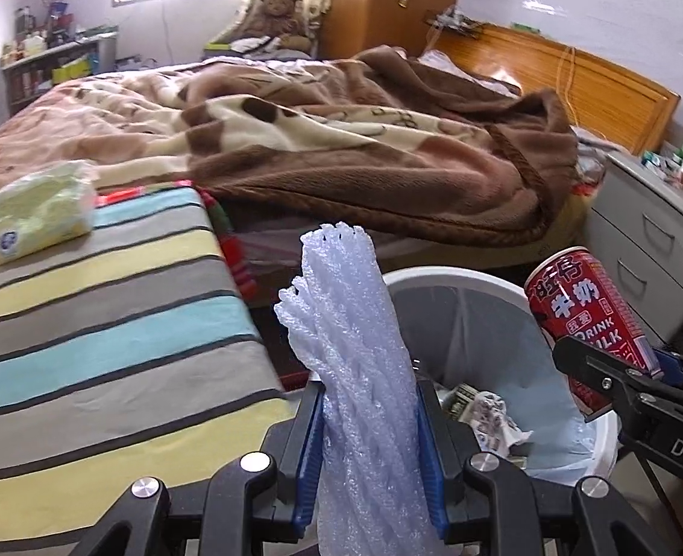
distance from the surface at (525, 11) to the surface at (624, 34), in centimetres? 54.9
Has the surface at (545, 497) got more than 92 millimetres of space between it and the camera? no
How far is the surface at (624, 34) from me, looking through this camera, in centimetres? 84.6
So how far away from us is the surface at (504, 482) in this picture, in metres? 0.062
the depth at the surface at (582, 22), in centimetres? 99.4
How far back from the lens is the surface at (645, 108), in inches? 31.3
